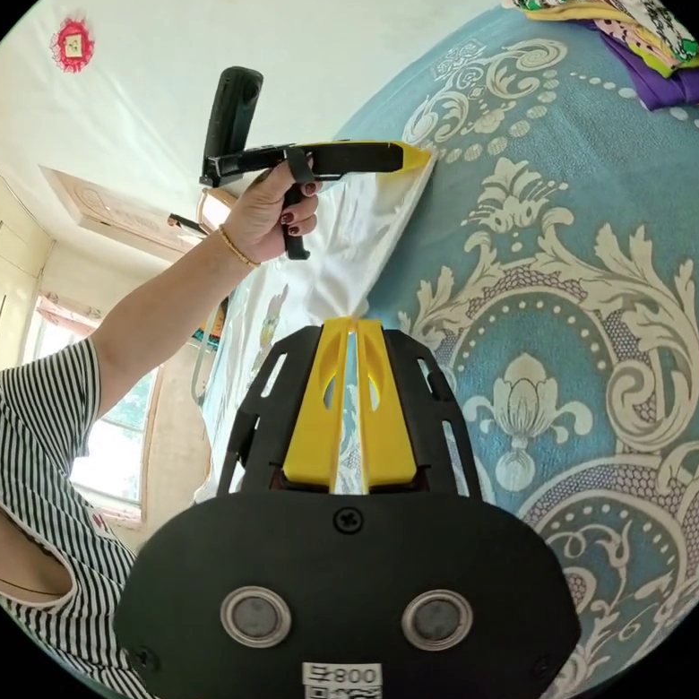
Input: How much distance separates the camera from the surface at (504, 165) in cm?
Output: 13.9 cm
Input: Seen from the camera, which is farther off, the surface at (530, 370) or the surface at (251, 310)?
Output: The surface at (251, 310)
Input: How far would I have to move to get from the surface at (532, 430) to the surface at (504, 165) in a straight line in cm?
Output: 18.9 cm
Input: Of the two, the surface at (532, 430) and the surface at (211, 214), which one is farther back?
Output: The surface at (211, 214)
